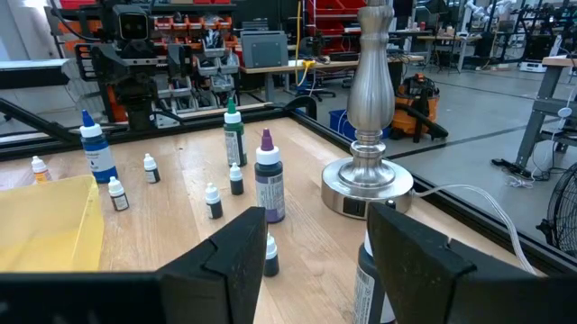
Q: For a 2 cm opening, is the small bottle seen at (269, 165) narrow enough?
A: No.
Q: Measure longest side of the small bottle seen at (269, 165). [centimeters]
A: 11.7 cm.
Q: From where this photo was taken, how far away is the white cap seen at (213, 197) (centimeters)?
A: 37.2 cm.
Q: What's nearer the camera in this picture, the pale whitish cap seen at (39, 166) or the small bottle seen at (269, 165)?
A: The small bottle.
